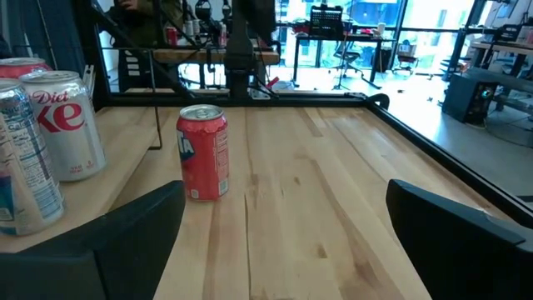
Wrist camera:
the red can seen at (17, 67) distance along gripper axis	9.9 inches
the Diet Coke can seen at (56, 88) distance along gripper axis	7.6 inches
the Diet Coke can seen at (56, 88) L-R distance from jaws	9.1 inches left
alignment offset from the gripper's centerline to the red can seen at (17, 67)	12.4 inches left and 1.4 inches up
